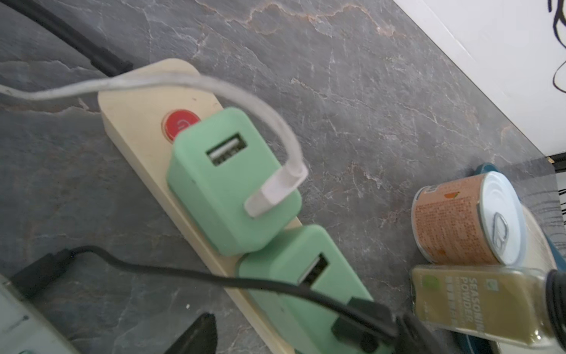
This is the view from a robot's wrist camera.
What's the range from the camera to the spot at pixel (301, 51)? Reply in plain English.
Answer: The spot at pixel (301, 51) is at a depth of 210 mm.
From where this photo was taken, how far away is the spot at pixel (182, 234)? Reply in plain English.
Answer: The distance between the lens and the spot at pixel (182, 234) is 139 mm.
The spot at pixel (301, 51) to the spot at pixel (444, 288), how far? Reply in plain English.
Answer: The estimated distance from the spot at pixel (444, 288) to the spot at pixel (301, 51) is 208 mm.
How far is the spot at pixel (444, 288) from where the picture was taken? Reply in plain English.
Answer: In this image, the depth of the spot at pixel (444, 288) is roughly 183 mm.
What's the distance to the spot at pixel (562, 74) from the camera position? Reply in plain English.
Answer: The spot at pixel (562, 74) appears at a camera distance of 356 mm.
